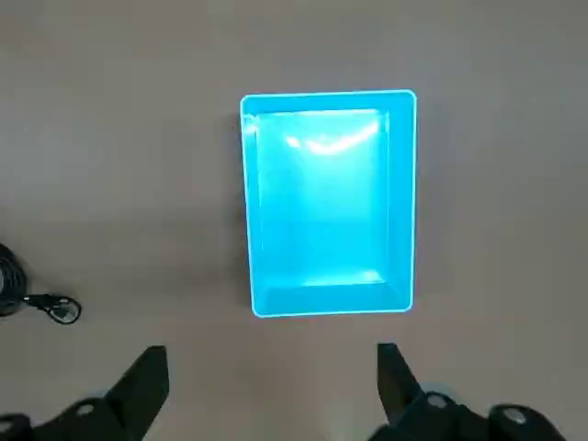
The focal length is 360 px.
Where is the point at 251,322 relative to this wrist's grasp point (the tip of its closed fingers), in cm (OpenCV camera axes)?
(-7.0, 12.5, 48.3)

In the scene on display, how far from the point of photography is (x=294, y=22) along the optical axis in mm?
555

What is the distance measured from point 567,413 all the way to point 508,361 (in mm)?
162

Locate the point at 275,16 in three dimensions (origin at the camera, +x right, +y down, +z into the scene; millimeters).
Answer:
(-31, -322, 553)

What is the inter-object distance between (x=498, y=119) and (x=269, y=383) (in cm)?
61.0

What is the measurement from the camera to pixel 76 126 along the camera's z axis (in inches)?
22.73

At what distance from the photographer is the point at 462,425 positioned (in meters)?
0.09

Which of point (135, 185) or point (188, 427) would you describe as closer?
point (135, 185)

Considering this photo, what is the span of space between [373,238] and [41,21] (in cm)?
63.2

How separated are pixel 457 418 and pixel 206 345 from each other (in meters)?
0.62

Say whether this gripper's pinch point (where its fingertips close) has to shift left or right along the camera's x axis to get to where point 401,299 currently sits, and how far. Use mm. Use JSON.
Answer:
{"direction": "right", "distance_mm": 173}

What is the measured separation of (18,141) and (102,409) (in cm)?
65.1

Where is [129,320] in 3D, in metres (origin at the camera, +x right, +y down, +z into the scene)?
(-0.298, 0.176, 0.635)

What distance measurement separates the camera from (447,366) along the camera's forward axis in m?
0.66

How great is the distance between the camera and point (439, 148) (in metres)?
0.59

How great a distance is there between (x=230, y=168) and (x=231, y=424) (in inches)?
18.89

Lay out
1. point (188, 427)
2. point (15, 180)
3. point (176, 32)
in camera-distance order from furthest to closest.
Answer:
point (188, 427) → point (15, 180) → point (176, 32)

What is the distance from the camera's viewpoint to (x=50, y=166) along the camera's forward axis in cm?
58.8

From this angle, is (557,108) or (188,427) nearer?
(557,108)

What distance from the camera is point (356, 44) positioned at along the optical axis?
0.56 meters

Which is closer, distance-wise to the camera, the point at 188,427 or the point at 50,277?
the point at 50,277

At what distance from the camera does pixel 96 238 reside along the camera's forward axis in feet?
2.00

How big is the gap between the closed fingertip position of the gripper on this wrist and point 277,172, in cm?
46.0

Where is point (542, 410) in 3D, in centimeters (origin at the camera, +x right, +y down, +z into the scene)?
(47.0, 35.8, 67.2)

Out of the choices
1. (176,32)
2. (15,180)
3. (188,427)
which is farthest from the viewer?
(188,427)

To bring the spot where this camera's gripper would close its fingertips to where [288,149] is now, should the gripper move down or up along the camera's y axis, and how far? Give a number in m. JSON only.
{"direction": "up", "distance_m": 0.175}

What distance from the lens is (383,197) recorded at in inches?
23.75
